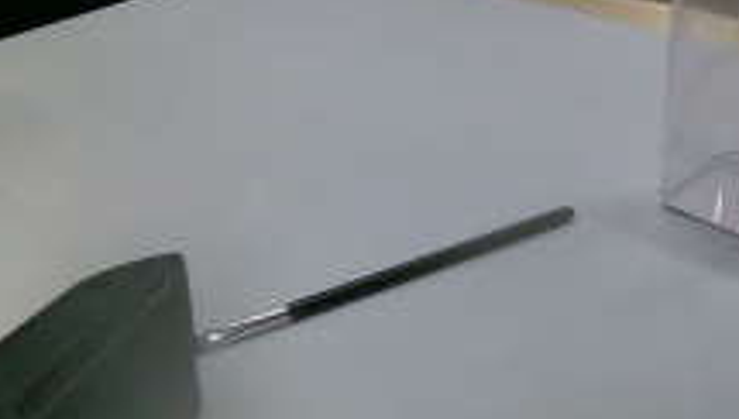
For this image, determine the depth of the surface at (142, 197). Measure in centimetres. 35.4 cm
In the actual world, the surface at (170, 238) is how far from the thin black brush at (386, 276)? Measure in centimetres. 10.3 cm
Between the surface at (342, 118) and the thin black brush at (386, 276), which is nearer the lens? the thin black brush at (386, 276)
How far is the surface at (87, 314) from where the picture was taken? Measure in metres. 0.079 m
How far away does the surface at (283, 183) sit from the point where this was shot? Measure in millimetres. 344 mm
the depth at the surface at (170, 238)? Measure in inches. 12.6 in
